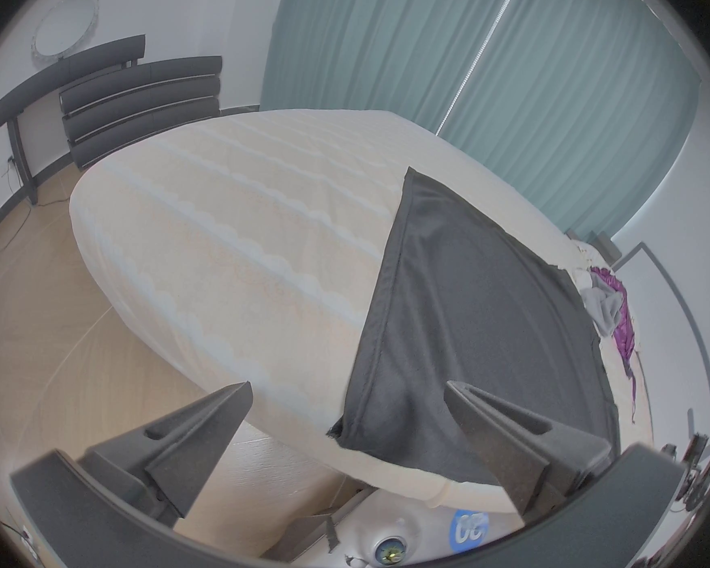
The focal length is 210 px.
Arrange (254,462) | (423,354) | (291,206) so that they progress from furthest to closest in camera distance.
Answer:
(254,462) > (291,206) > (423,354)

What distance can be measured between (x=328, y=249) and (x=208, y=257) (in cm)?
10.4

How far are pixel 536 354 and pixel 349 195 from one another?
31.6 cm

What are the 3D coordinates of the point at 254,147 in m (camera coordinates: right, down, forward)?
(-0.152, -0.209, 0.267)

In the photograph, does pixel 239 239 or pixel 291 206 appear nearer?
pixel 239 239

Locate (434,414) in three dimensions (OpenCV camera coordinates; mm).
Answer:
(58, 94, 131)

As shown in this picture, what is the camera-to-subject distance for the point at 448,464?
11.7cm

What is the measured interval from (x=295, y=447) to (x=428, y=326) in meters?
0.14

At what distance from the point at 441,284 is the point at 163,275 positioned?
0.829 feet

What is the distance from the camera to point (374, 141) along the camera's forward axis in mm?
468

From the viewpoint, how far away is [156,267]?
0.422 ft

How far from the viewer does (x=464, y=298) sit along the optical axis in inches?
8.37

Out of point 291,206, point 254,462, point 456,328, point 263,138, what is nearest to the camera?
point 456,328

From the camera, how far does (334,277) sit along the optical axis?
176 millimetres

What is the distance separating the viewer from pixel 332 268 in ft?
0.59

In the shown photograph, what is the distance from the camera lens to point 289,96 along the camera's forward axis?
150.1 cm

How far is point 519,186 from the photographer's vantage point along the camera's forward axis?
1.25m

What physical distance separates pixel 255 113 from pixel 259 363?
527 mm

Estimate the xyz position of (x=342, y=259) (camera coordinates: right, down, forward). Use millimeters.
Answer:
(-12, -22, 191)

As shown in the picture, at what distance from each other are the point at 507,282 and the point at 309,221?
28.5 cm

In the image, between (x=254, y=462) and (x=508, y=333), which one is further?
(x=254, y=462)

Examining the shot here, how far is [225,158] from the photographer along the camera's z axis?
22.7cm

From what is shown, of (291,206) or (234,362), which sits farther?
(291,206)
